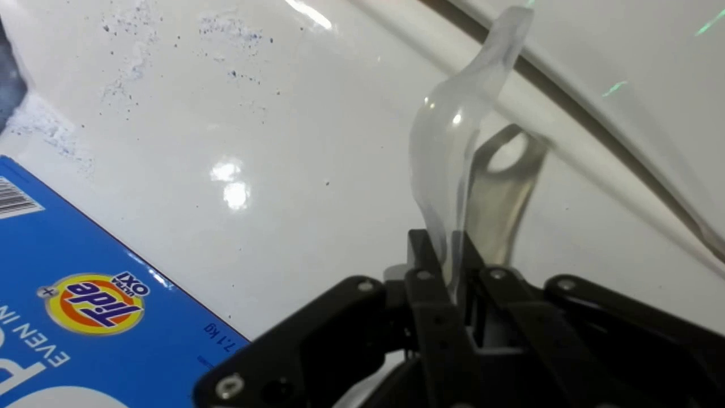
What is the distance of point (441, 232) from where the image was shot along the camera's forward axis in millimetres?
159

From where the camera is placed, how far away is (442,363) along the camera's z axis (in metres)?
0.082

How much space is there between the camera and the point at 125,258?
277mm

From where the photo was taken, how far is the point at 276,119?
0.232m

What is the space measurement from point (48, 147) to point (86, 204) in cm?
4.7

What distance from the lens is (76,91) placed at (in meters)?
0.269

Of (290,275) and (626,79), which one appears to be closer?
(626,79)

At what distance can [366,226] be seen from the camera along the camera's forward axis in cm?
23.4

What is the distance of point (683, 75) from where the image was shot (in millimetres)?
202

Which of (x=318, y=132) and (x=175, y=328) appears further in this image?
(x=175, y=328)

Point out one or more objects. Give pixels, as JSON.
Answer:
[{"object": "clear handle", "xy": [444, 153]}]

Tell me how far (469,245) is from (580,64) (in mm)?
118

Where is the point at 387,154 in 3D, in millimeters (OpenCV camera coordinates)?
(12, -28, 220)

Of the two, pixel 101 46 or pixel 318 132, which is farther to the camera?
pixel 101 46

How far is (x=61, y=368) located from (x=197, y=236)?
3.88 inches

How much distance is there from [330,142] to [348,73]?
0.037 meters

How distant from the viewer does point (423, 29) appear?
8.74 inches

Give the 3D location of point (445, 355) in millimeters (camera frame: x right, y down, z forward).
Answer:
(16, 30, 86)
